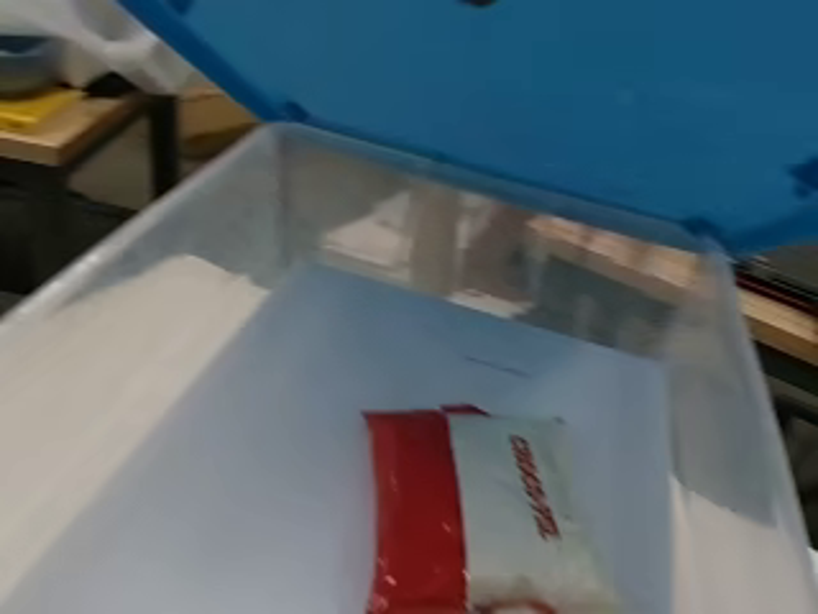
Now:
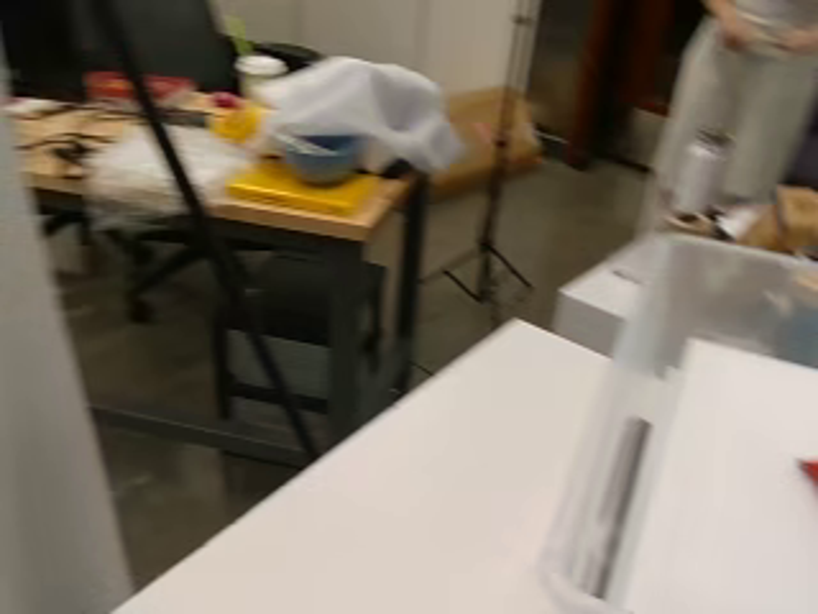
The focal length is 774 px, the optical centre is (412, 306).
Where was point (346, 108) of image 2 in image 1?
[33, 3]
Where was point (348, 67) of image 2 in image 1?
out of view
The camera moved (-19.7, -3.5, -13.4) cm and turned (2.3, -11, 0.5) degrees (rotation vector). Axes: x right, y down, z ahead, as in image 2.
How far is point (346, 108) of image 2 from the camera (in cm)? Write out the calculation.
Same point in image 1: (33, 3)
Lens distortion: small
Without the rotation = (33, 3) rotated by (-2.3, 11, -0.5) degrees = (205, 60)
Disparity in x = 205 - 346 = -141 px
Pixels from centre = 205 - 412 = -207 px
Depth = (focal length · move right - pixels from centre · move ahead) / disparity = (774 · (-19.7) - (-207) · (-13.4)) / (-141) = (-15247.8 - 2773.8) / (-141) = -18021.6 / (-141) = 127.8 cm
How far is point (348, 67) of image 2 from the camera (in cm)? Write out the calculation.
Same point in image 1: out of view, so can't triangulate
Depth by eye ≈ 130.9 cm
